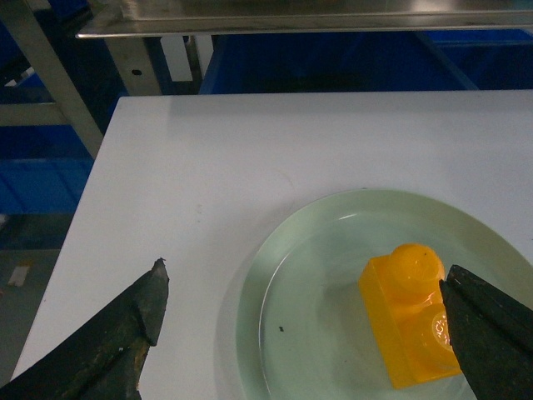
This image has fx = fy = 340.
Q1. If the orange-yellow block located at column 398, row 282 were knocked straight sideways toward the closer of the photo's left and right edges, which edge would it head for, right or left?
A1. right

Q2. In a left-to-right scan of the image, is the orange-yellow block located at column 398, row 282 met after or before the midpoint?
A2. after

